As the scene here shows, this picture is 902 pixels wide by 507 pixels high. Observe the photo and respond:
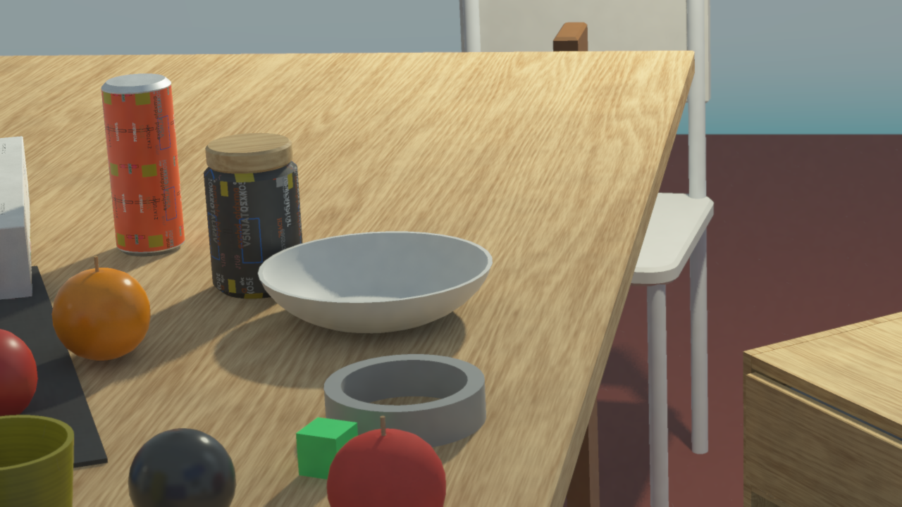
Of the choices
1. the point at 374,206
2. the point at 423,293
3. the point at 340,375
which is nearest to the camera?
the point at 340,375

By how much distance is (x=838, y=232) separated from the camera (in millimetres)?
4741

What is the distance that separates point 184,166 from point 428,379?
0.638 m

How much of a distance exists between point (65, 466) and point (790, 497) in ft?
3.810

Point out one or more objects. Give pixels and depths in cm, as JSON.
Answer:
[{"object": "jar", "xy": [249, 208], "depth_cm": 143.1}, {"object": "block", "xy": [322, 445], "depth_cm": 113.6}]

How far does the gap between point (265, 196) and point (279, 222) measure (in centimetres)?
2.3

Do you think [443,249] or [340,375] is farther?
[443,249]

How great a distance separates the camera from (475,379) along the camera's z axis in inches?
47.78

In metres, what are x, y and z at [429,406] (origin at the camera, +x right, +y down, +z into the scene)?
(-0.012, 0.088, 1.175)

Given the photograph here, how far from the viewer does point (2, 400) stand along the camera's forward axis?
1.209m

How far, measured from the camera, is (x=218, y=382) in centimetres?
129.7

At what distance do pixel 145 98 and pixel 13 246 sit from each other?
156 mm

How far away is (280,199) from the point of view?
1.438m

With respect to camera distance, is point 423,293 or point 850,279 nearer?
point 423,293

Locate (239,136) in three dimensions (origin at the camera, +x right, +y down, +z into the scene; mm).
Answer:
(-152, -85, 1471)

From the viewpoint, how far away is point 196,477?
1050 mm

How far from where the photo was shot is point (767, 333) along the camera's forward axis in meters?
4.104

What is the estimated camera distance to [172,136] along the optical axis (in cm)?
155.5
